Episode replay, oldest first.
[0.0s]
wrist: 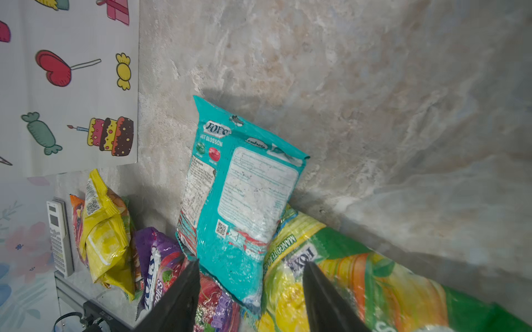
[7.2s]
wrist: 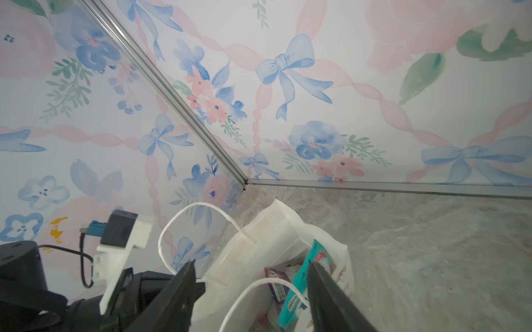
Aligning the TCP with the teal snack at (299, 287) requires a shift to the right.
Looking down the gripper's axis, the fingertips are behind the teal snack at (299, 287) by 12.0 cm.
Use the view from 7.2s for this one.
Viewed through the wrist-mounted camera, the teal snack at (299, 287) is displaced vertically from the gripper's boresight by 20.2 cm down.
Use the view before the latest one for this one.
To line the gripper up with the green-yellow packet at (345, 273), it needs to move 5.8 cm right.
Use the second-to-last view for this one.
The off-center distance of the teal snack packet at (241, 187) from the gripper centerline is 1.2 cm left.
